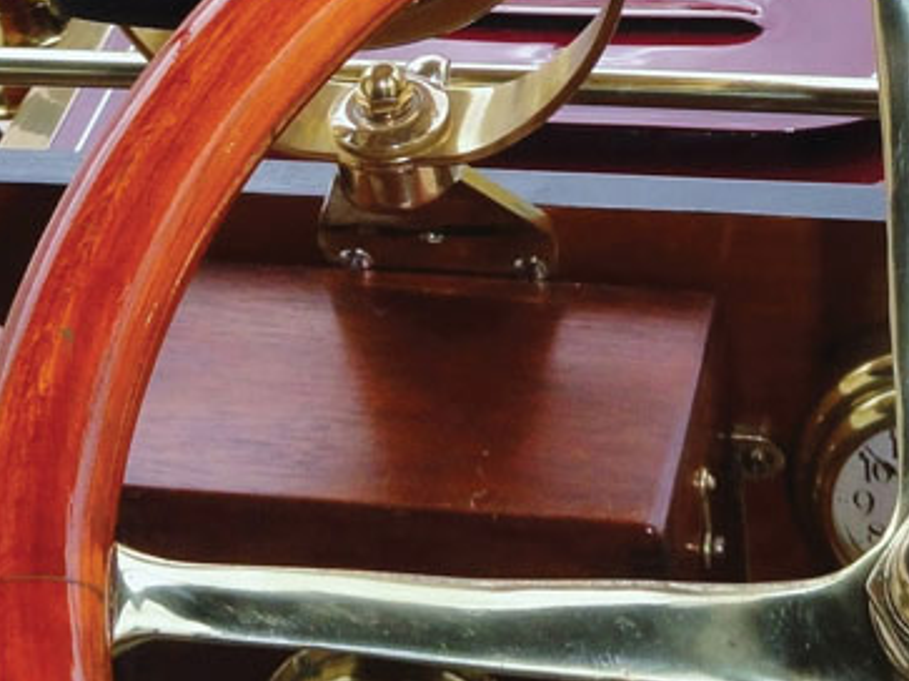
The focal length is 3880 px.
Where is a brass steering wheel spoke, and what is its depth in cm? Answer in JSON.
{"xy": [507, 622], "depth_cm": 86.6}
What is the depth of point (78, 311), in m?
0.867
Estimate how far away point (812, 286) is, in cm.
105.9
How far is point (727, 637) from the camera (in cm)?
86.5
